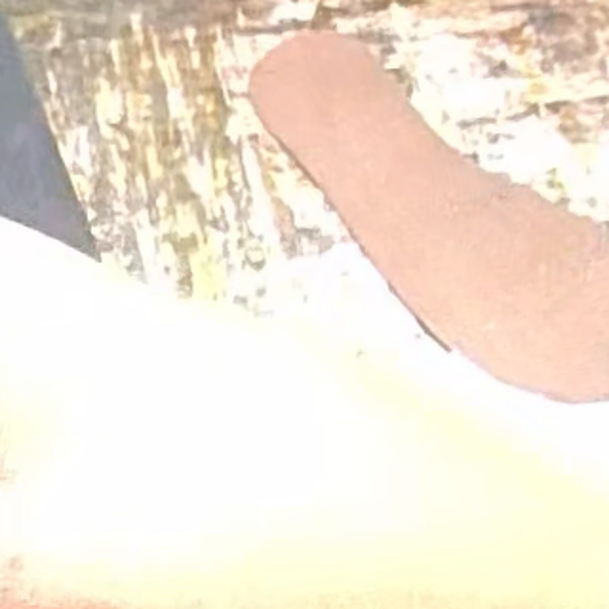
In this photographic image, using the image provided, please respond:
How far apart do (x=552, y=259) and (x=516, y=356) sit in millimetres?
50

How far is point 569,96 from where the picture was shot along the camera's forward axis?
552 millimetres

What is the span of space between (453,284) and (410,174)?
6.2cm

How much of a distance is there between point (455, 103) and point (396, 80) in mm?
33

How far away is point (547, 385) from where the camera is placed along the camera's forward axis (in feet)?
1.57

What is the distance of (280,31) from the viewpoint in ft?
1.90

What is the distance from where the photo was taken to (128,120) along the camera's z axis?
555 millimetres

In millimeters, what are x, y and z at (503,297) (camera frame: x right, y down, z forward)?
(91, -3, 493)

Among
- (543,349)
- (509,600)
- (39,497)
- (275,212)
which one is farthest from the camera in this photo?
(275,212)

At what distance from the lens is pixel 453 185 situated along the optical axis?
0.52 metres

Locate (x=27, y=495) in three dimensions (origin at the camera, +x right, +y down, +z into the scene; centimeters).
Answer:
(-5.7, 3.9, 22.8)

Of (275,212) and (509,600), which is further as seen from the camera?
(275,212)

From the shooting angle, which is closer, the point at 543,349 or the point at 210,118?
the point at 543,349

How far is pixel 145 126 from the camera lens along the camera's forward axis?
554 mm

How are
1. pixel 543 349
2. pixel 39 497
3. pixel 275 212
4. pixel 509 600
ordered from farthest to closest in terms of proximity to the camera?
pixel 275 212
pixel 543 349
pixel 509 600
pixel 39 497

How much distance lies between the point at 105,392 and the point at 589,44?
41.6 centimetres

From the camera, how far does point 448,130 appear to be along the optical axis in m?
0.54

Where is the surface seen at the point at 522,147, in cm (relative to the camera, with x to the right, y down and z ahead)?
(10.9, -7.9, 53.9)

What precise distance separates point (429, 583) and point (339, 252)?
0.27 metres

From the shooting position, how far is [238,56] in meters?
0.57

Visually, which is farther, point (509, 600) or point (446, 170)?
point (446, 170)

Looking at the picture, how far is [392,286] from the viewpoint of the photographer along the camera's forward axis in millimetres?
508

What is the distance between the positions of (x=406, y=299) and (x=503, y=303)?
0.05 m
